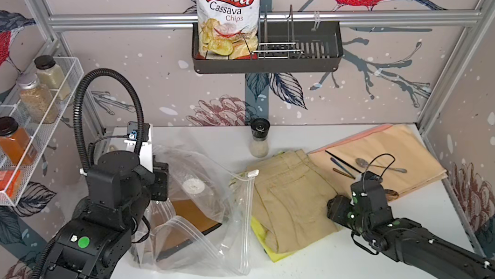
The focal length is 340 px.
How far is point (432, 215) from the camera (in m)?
0.991
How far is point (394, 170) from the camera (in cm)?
111.3
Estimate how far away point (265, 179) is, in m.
0.955
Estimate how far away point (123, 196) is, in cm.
48.1
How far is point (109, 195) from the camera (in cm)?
45.6
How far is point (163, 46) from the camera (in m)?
1.060
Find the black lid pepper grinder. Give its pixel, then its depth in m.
(260, 126), 1.078 m
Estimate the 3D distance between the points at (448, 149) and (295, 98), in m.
0.542
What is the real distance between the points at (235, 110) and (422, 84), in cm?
66.5
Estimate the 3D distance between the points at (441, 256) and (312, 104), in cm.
78.0
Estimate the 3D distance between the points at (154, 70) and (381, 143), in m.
0.810
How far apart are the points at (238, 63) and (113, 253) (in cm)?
62.3
